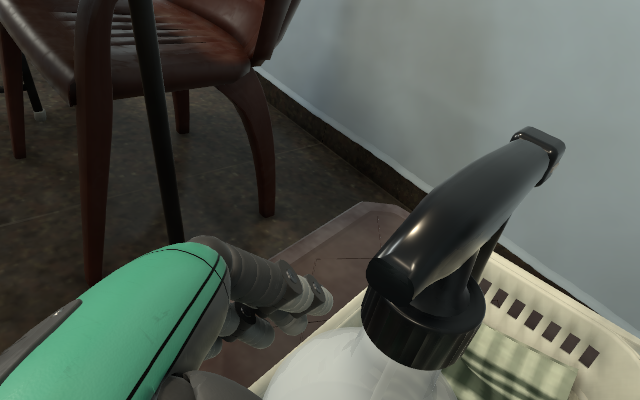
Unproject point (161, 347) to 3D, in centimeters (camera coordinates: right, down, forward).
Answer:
(-3.2, 3.0, 9.4)

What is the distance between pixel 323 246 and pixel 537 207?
0.871 meters

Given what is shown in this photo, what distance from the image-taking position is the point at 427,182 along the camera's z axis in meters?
1.346

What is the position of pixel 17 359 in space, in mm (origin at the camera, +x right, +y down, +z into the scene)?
(-54, 28, 84)

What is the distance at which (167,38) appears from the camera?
3.244ft

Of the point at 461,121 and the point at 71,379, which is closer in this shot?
the point at 71,379

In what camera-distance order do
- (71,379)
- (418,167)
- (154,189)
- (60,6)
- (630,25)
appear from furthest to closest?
(418,167)
(154,189)
(60,6)
(630,25)
(71,379)

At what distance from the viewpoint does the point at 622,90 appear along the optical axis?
93.0cm

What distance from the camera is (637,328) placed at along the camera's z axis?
3.357ft

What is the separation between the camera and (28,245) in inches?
39.32

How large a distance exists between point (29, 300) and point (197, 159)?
61.9 centimetres

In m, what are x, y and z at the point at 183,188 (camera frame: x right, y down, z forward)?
(-0.368, -0.031, 1.267)

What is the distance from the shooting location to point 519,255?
1181mm

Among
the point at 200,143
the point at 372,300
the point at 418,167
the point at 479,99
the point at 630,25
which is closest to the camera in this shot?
the point at 372,300

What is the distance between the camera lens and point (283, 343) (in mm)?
328

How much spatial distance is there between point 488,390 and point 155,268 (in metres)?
0.276

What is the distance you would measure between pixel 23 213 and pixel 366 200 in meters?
0.880

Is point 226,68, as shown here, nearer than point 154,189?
Yes

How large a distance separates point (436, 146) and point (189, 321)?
4.098 feet

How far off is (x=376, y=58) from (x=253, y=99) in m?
0.503

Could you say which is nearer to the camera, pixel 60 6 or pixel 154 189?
pixel 60 6

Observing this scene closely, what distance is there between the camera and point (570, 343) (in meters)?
0.385

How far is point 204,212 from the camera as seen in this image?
1204mm
